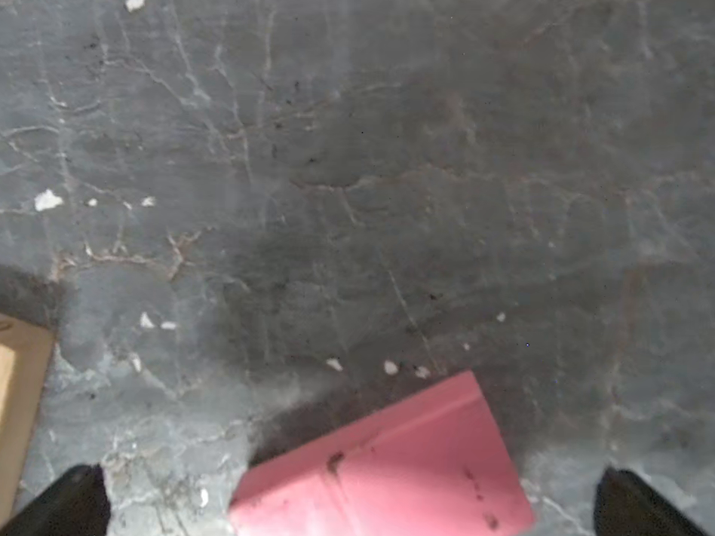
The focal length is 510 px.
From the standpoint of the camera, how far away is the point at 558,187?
116 mm

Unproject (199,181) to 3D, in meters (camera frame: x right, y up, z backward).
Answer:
(-0.038, 0.020, -0.121)

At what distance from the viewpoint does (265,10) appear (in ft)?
0.38

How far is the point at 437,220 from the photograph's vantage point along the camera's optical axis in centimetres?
11.9

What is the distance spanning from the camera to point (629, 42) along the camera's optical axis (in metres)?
0.11

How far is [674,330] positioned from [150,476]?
0.13 m

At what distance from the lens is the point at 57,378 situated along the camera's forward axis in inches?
5.10

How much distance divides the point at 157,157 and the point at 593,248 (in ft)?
0.34

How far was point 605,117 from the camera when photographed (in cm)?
11.3

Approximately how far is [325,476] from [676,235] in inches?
3.66

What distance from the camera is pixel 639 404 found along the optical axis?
122 mm

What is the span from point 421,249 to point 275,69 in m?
0.05

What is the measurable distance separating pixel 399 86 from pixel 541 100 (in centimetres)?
3.3

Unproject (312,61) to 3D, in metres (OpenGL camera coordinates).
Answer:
(-0.011, 0.046, -0.115)

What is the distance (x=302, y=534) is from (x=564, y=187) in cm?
9.1

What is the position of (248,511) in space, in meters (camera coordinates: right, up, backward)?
(-0.023, -0.047, -0.114)

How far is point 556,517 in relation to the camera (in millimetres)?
126

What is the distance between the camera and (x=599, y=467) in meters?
0.12
